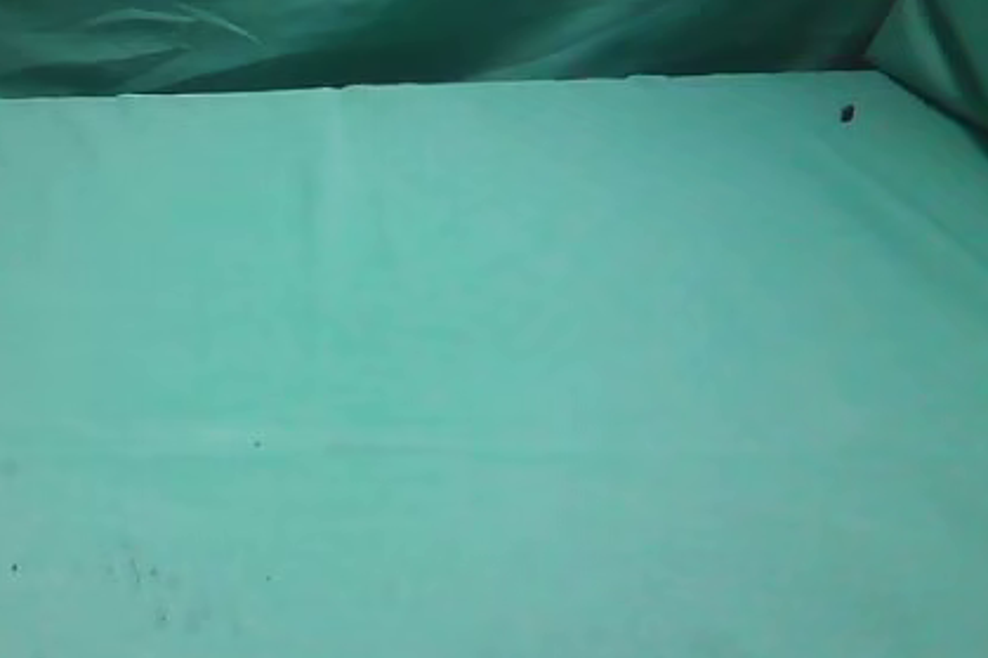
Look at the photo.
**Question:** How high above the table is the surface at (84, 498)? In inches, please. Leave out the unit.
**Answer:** 0.0

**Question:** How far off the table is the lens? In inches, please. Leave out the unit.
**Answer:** 9.4

